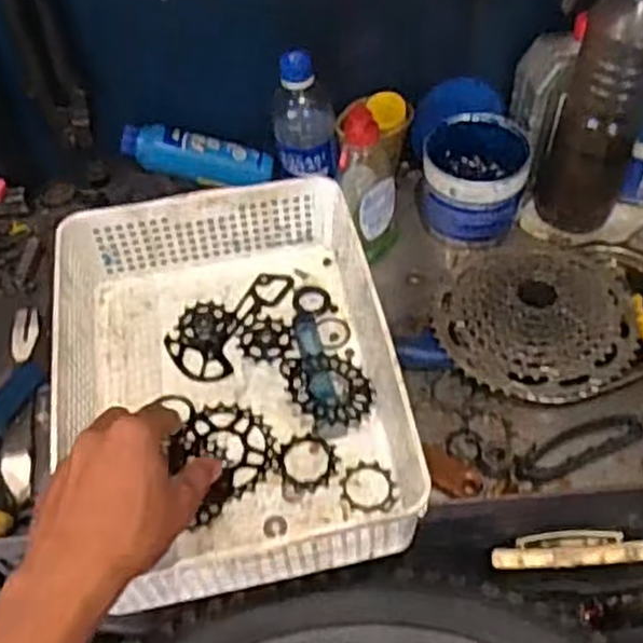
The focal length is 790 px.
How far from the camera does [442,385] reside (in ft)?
2.23

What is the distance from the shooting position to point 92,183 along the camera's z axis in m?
0.85

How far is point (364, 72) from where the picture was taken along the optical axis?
780 mm

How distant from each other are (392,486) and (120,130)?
0.46 meters

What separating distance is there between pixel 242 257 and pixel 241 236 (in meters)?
0.02

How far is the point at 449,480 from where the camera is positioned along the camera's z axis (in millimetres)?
613

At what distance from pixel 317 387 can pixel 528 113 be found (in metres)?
0.35

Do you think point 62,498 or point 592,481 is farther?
point 592,481

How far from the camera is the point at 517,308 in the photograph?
2.174 ft

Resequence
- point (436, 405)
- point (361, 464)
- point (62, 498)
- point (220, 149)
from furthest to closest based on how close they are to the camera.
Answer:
point (220, 149), point (436, 405), point (361, 464), point (62, 498)

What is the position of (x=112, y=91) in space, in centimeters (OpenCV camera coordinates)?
(-20.4, -22.5, 77.7)

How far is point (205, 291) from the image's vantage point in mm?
721

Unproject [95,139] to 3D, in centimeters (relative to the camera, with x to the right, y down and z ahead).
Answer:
(-23.2, -18.7, 81.7)

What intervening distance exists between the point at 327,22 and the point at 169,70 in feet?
0.52

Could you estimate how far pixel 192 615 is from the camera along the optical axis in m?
0.70

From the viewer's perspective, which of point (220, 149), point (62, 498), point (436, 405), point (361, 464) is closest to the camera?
point (62, 498)

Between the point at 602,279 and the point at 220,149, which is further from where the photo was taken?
the point at 220,149

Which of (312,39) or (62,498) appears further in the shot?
(312,39)

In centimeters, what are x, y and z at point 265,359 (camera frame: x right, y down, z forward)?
(-4.7, 3.3, 67.6)

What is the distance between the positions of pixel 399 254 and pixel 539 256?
140mm

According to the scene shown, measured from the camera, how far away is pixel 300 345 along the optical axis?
2.187 ft

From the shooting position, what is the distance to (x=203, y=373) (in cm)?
67.0

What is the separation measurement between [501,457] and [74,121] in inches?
20.80
